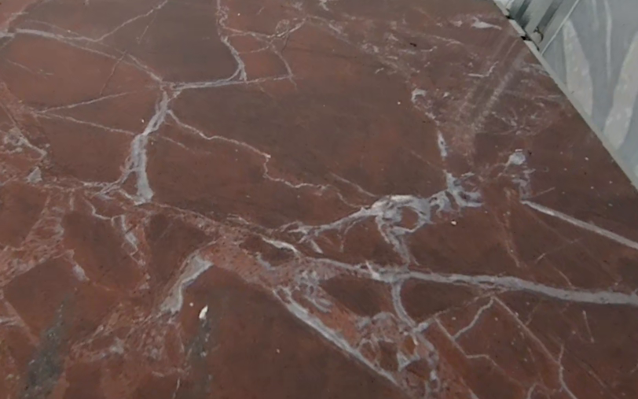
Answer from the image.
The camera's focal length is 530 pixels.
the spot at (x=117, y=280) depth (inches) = 7.8
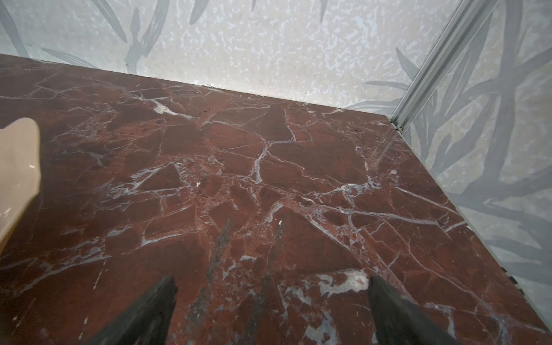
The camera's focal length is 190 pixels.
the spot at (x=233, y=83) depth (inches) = 16.7
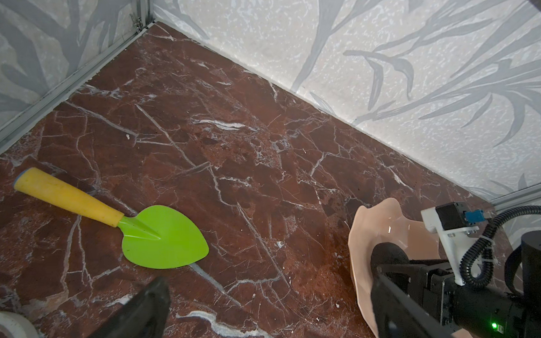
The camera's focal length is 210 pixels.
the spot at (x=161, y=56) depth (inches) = 16.8
